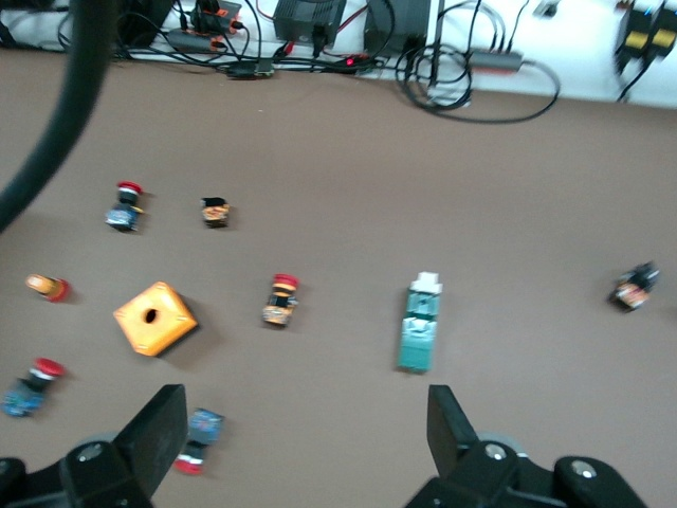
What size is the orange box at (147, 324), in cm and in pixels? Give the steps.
Actual size ≈ 8.6 cm
Edge pixels: (128, 338), (182, 301)
Size in the image = sqrt((182 - 128)^2 + (338 - 301)^2) = 65 px
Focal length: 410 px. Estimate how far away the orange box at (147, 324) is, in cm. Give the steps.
Depth = focal length * actual size / size in the image = 410 * 8.6 / 65 = 54.2 cm
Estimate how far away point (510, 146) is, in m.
0.72
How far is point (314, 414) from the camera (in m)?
0.57
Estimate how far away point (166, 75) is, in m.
0.81
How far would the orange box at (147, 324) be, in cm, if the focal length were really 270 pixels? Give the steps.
Depth = focal length * actual size / size in the image = 270 * 8.6 / 65 = 35.7 cm
